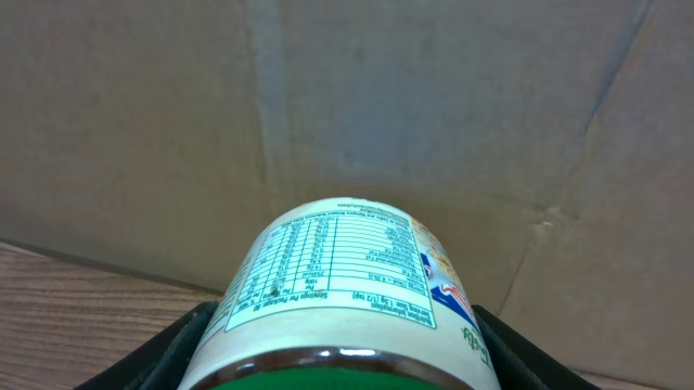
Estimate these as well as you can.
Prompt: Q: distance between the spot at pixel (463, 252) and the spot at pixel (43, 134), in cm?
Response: 27.0

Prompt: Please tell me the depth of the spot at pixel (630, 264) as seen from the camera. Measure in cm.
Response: 16.9

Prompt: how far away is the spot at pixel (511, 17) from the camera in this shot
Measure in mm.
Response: 124

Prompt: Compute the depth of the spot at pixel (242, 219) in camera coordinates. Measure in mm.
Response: 222

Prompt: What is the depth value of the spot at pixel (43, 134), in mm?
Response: 225

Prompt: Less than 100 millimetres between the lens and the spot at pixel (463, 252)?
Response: No.

